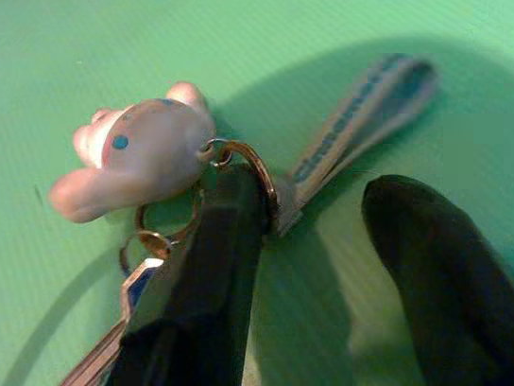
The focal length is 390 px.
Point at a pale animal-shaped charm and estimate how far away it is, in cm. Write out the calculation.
Position in the image: (132, 154)
Opposite edges: (58, 180), (214, 126)
Span in the image = sqrt((214 - 58)^2 + (180 - 126)^2) = 165 px
Actual span ≈ 4.3 cm
Distance from the camera = focal length * actual span / span in the image = 390 * 4.3 / 165 = 10.2 cm
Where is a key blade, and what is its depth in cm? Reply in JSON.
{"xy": [104, 353], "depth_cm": 10.1}
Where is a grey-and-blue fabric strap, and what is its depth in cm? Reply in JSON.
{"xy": [364, 116], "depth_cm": 10.5}
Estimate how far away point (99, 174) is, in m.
0.097
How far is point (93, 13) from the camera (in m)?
0.186
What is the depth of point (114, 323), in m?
0.105
